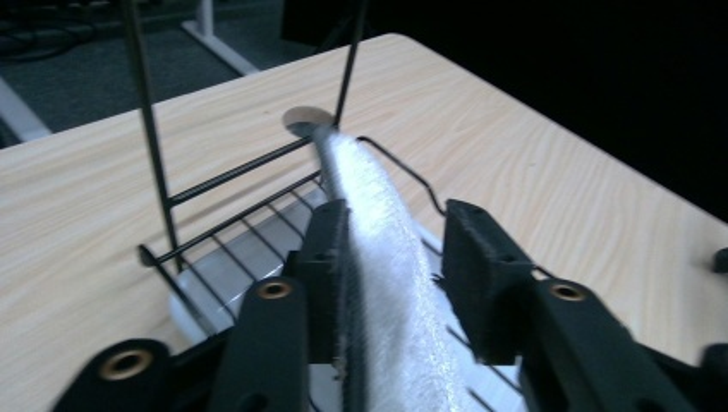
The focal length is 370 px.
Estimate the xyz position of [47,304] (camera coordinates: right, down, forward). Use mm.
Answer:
(-152, 47, 178)

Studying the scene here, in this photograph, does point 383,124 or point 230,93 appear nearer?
point 230,93

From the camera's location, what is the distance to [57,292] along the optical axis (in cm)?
18.2

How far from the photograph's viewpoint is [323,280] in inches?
2.92

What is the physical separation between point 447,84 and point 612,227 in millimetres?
229

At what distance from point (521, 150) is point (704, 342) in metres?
0.212

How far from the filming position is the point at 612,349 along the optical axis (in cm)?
5.5

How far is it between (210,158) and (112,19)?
1894 mm

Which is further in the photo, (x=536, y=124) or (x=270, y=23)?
(x=270, y=23)

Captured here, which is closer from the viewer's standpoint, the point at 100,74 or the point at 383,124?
the point at 383,124

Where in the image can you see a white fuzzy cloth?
(378,258)

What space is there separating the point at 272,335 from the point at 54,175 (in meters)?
0.245

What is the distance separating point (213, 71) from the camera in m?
1.590

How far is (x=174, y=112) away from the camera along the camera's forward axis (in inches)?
11.38

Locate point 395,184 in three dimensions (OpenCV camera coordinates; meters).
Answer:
(0.025, -0.017, 0.298)

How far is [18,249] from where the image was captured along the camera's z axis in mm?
191

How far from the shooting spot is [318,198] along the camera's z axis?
0.821 ft

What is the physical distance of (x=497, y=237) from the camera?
82 mm
